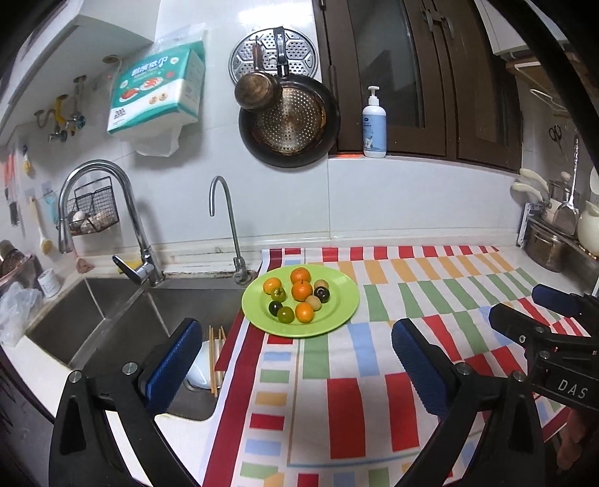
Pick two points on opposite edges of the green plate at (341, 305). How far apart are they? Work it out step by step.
True size ≈ 21.7 cm
Opposite edges: (242, 301), (358, 301)
Size in the image = 358 − 242 = 116 px
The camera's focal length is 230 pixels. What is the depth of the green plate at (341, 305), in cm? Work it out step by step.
Depth = focal length × true size / size in the image = 230 × 21.7 / 116 = 43.0 cm
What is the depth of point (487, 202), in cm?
52.2
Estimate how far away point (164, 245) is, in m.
0.629
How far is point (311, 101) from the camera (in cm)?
40.8
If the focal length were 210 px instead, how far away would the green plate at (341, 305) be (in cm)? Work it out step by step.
Depth = focal length × true size / size in the image = 210 × 21.7 / 116 = 39.3 cm
